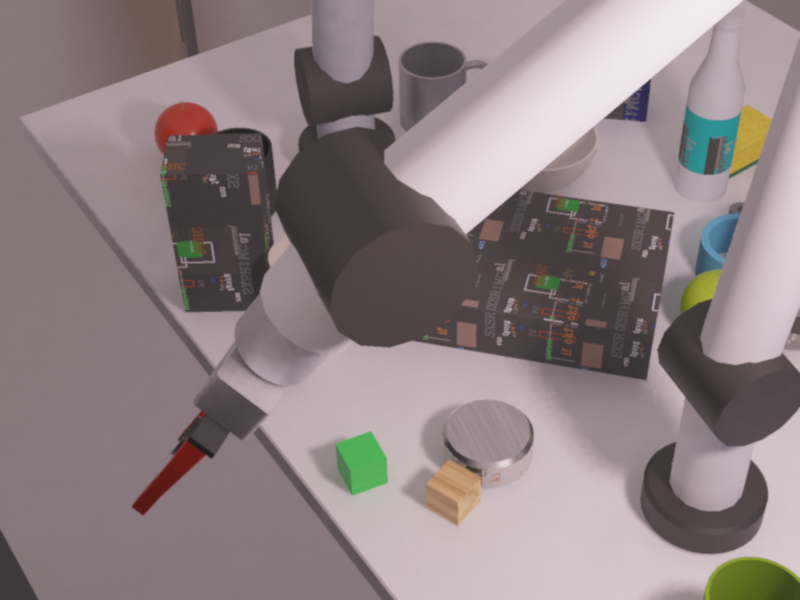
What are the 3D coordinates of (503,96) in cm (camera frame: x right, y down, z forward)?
(5.5, -10.7, 69.1)

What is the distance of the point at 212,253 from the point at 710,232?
0.525m

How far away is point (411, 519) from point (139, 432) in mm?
1394

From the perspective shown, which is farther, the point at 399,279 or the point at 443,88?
the point at 443,88

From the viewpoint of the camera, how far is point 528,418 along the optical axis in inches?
48.21

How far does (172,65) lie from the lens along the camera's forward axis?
1.733 meters

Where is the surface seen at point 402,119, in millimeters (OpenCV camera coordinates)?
(3, -222, 1611)

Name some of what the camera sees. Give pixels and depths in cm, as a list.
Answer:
- mug [426, 89]: 155.3 cm
- block [362, 463]: 118.3 cm

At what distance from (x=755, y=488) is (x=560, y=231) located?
0.354 metres

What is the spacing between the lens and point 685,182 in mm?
1494

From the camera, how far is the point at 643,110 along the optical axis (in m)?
1.605

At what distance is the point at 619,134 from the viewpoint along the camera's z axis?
1600 millimetres

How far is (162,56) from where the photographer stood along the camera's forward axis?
3434 millimetres

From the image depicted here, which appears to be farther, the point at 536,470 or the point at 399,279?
the point at 536,470

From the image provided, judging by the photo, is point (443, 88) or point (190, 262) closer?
point (190, 262)

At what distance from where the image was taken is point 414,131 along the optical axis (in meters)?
0.704

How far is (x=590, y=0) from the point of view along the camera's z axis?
2.308 feet

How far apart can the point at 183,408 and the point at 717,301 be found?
1.664 m
